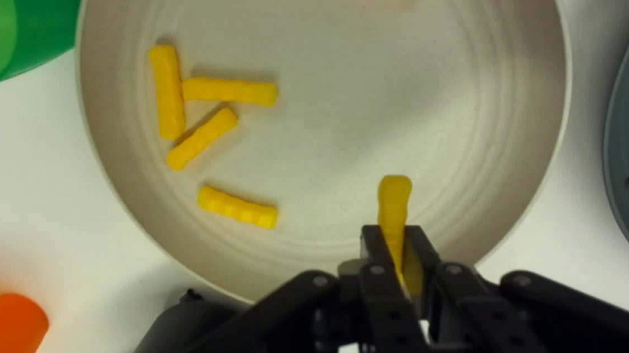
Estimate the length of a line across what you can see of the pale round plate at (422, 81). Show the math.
True size: about 25.3 cm
Edge pixels: (96, 150), (554, 150)
Size in pixels = 554 - 96 = 458 px
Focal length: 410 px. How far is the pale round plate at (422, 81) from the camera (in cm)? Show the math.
Depth = focal length * true size / size in pixels = 410 * 25.3 / 458 = 22.6 cm
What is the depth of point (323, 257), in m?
0.282
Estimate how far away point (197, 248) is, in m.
0.274
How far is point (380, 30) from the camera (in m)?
0.217
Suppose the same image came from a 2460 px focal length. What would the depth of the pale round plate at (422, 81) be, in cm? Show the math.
Depth = focal length * true size / size in pixels = 2460 * 25.3 / 458 = 135.9 cm
